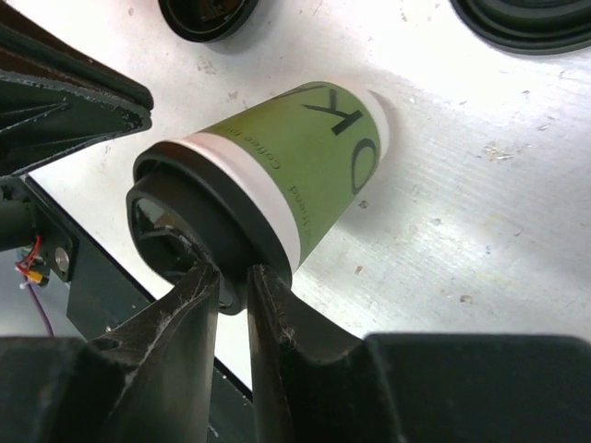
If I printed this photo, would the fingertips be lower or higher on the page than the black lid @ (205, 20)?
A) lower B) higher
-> A) lower
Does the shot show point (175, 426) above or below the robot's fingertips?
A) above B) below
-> B) below
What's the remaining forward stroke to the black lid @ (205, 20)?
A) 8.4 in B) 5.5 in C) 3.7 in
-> A) 8.4 in
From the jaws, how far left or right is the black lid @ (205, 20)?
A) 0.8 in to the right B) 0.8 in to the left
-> B) 0.8 in to the left
